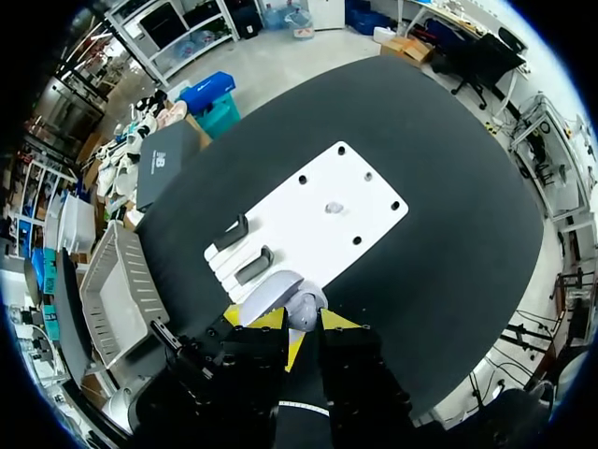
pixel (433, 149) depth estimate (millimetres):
286
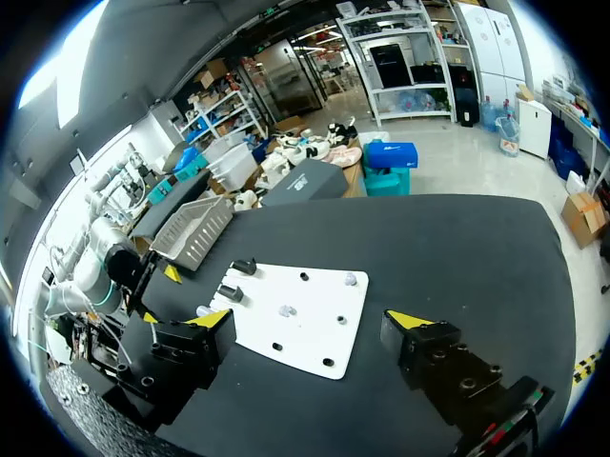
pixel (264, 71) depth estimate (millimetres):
2723
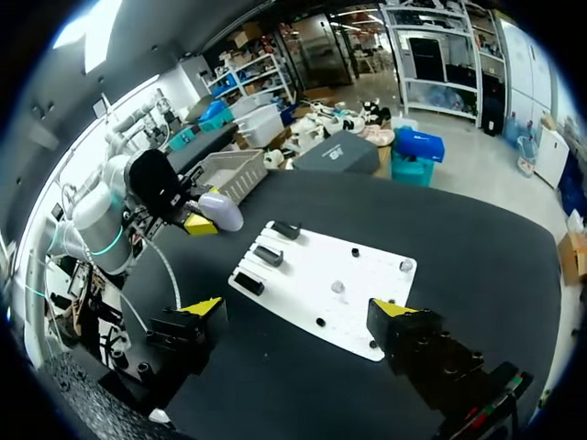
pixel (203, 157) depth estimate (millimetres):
1202
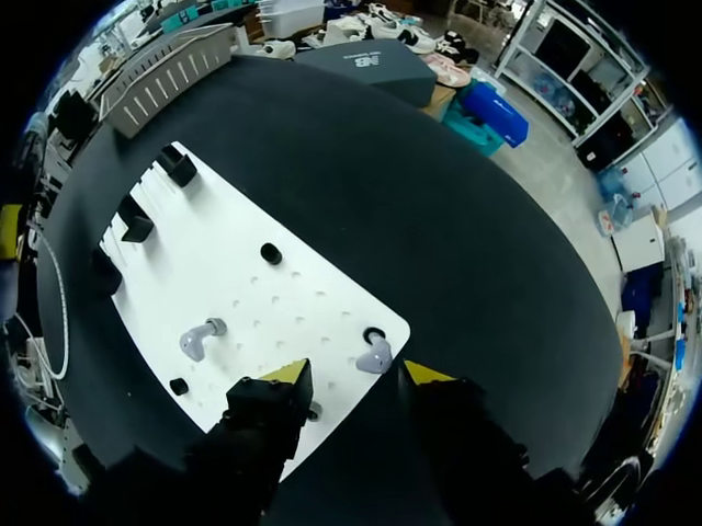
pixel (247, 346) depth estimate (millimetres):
131
